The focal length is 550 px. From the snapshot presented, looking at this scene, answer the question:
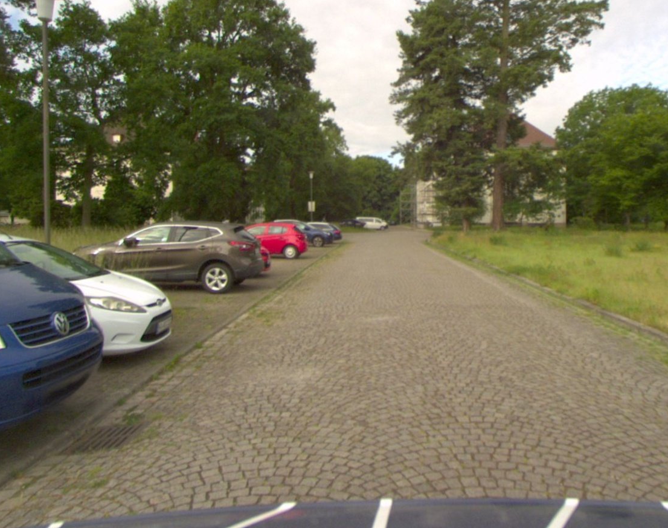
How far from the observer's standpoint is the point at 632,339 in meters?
7.76

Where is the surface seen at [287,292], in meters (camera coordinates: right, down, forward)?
(-1.01, 0.66, 13.77)

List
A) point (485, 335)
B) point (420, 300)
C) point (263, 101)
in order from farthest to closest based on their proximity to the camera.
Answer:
point (263, 101)
point (420, 300)
point (485, 335)

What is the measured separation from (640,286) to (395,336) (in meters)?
7.41

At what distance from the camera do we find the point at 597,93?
63.7 m

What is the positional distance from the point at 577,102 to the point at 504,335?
222 feet

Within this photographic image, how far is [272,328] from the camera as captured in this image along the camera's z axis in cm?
911

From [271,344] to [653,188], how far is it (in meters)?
51.0

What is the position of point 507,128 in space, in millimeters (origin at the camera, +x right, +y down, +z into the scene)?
(14066, -10741, 41859)

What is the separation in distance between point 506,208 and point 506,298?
3321 centimetres

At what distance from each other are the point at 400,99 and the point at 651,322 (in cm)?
3737

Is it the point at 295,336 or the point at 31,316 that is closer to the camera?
the point at 31,316

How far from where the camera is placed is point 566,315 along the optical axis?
9667 millimetres

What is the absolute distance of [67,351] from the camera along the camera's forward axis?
4.54 m

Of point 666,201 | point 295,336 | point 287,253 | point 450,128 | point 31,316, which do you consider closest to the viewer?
point 31,316

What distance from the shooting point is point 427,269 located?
1782 cm

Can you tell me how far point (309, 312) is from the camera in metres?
10.4

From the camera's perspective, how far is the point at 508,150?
3822 centimetres

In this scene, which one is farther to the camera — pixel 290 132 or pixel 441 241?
pixel 290 132

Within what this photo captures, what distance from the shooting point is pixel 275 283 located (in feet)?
50.0

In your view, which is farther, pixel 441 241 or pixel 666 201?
pixel 666 201

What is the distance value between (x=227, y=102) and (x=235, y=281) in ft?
130

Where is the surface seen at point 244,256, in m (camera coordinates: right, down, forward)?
(-1.84, -0.19, 12.41)
